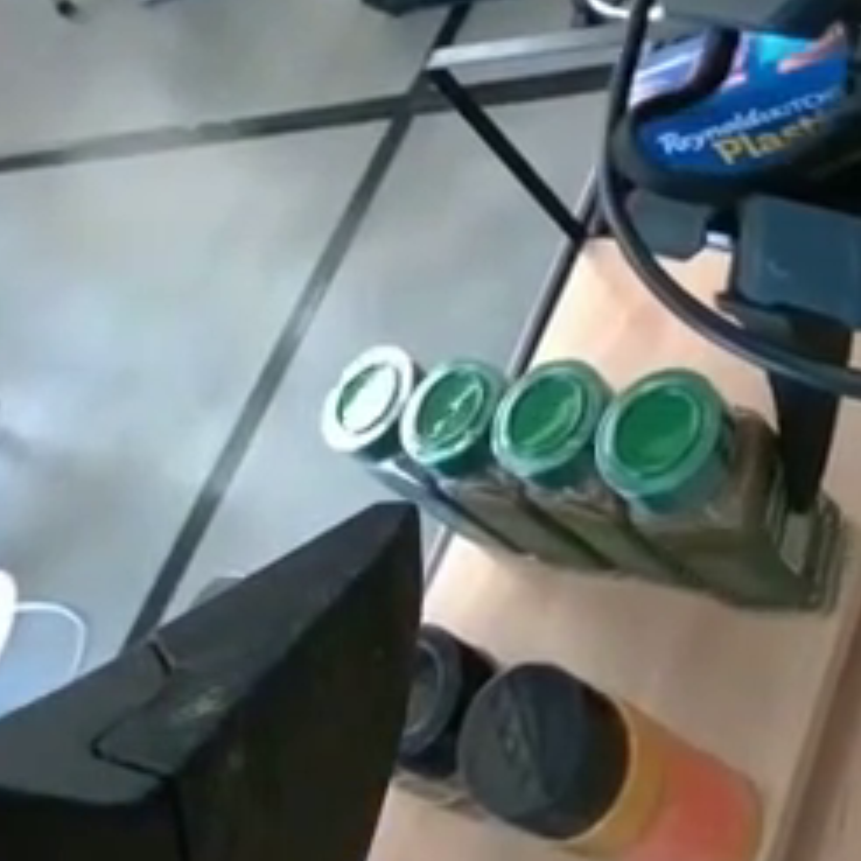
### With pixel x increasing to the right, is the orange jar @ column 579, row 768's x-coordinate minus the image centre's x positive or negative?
positive

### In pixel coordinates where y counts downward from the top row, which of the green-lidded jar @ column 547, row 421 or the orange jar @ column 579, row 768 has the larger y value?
the orange jar

